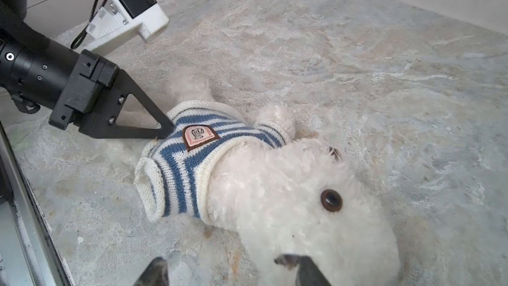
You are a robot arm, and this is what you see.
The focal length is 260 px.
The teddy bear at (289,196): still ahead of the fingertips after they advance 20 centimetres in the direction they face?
no
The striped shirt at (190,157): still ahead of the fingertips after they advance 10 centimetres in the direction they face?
yes
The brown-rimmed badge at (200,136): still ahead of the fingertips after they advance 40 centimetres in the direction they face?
no
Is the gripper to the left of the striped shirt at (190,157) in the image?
no
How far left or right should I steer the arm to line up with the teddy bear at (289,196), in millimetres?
right by 49 millimetres
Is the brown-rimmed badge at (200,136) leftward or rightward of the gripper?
left
